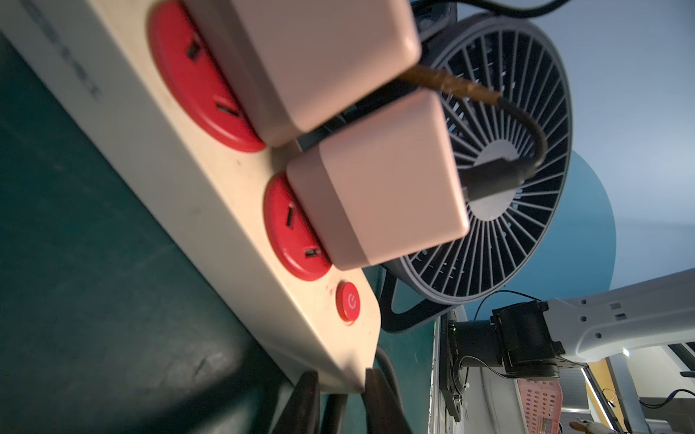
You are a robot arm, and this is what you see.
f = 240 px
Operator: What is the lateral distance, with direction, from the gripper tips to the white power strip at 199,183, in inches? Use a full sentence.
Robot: The left/right displacement of the white power strip at 199,183 relative to the tool tip is 1.4 inches left.
